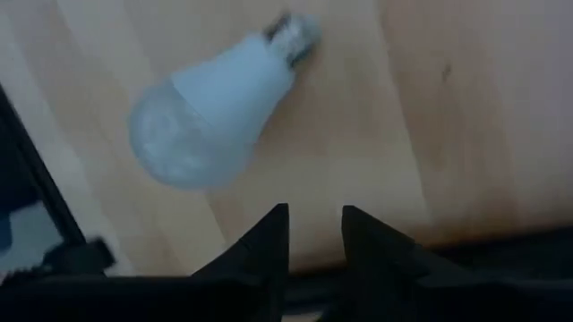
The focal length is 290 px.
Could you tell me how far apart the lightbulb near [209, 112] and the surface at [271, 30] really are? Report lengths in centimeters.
6.1

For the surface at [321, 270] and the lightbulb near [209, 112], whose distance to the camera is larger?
surface at [321, 270]

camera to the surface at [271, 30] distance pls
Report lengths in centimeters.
15.4

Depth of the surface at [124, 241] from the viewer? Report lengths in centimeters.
22.9

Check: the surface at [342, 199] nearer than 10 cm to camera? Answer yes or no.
No.

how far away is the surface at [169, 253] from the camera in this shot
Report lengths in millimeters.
224

